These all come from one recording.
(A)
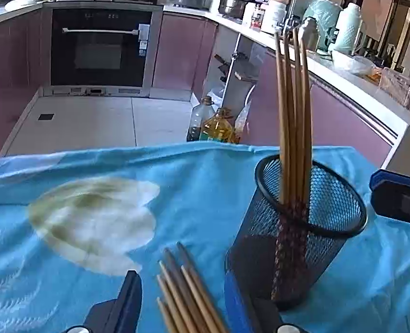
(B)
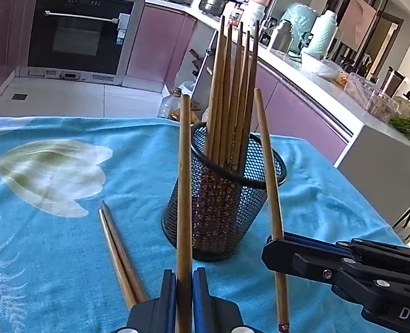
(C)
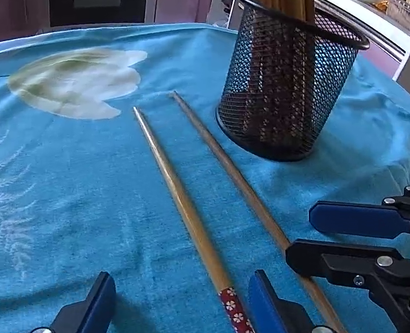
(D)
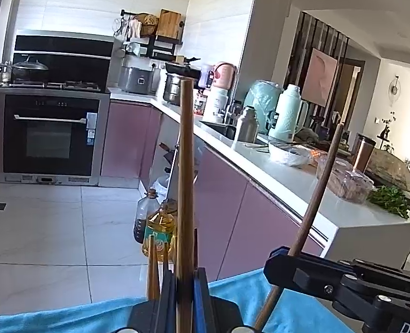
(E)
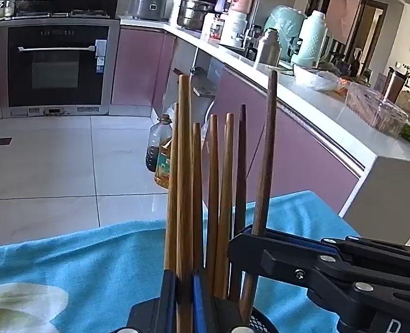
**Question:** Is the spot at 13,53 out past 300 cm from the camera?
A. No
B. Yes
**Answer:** A.

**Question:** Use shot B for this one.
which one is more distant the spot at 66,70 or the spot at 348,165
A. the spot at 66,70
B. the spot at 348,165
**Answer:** A.

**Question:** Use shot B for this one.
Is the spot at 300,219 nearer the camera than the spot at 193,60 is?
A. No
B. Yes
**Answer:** B.

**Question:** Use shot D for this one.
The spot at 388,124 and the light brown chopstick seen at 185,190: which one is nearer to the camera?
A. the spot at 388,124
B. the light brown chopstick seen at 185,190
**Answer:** B.

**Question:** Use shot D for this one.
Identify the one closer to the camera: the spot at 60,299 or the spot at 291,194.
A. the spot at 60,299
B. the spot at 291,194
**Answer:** B.

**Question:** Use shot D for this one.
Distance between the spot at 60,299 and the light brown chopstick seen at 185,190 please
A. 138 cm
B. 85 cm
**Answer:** A.

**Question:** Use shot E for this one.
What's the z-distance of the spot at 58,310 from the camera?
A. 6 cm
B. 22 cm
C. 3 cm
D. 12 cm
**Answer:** B.

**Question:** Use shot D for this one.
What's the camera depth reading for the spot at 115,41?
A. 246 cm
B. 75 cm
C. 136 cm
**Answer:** A.

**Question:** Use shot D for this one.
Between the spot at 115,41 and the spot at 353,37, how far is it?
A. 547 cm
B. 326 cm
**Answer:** B.

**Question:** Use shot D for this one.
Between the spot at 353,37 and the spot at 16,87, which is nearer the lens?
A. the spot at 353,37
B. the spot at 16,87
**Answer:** B.

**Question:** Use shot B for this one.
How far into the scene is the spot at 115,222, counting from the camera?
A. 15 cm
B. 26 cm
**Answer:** B.

